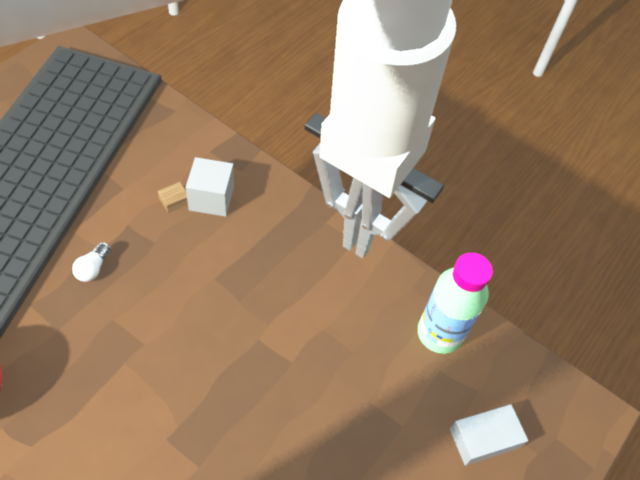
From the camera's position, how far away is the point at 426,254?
165.5 cm

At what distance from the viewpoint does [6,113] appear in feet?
2.457

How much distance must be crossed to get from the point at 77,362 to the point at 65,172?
205mm

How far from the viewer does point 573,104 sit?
6.457ft

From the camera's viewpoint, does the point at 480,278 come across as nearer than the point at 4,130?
Yes

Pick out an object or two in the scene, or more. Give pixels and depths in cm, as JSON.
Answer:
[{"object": "bottle", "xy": [455, 304], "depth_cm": 57.8}]

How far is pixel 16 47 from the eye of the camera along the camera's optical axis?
1920 millimetres

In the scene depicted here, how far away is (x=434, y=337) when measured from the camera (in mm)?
631

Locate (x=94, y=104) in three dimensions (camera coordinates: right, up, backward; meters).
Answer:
(-0.250, 0.150, -0.765)

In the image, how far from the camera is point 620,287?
164.7cm

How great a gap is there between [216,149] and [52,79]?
8.01 inches

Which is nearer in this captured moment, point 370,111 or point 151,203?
point 370,111

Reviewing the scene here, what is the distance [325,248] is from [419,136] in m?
0.345

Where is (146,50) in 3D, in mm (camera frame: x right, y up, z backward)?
(-490, 535, -1952)

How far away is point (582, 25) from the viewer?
7.085 ft

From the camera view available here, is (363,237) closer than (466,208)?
Yes

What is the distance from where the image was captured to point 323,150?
15.92 inches

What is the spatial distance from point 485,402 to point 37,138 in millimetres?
526
